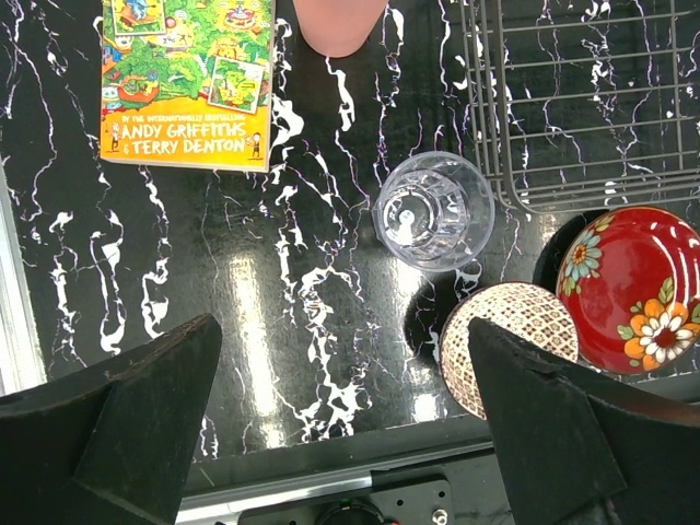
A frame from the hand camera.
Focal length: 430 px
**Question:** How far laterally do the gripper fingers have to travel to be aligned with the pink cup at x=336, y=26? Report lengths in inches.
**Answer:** Left 0.4in.

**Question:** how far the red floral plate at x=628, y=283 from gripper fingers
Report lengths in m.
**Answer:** ~0.371m.

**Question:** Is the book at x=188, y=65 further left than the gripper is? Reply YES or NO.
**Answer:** YES.

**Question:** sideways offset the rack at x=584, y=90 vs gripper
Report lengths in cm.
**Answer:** Right 21.7cm.

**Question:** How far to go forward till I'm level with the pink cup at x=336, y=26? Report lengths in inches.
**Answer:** ~9.5in.

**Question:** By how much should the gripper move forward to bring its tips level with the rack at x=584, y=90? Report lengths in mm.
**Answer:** ~299mm.

